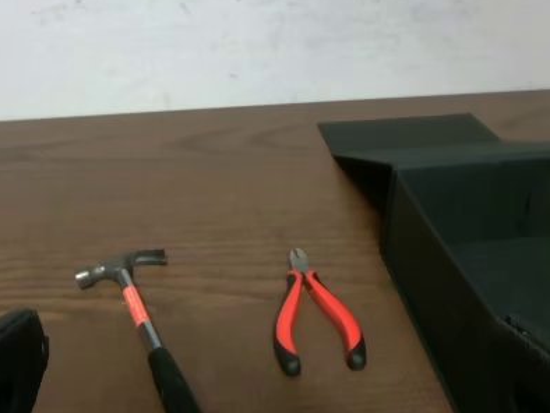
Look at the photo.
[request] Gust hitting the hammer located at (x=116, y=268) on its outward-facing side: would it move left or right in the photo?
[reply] Right
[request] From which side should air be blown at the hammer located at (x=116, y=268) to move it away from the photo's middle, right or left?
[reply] Right
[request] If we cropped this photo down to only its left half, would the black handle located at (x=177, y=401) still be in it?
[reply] Yes
